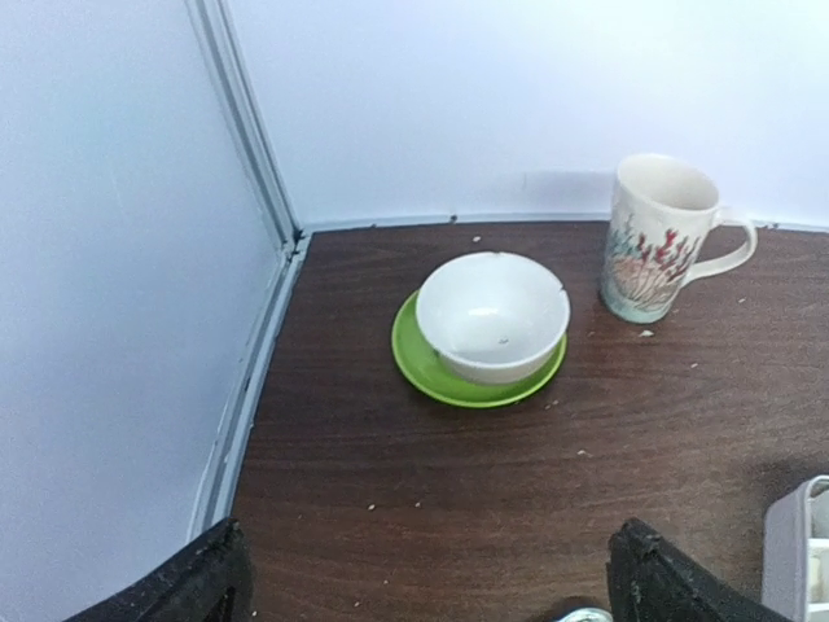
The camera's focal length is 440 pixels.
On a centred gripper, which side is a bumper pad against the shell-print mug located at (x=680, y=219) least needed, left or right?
left
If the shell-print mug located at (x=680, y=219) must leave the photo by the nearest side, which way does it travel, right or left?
right
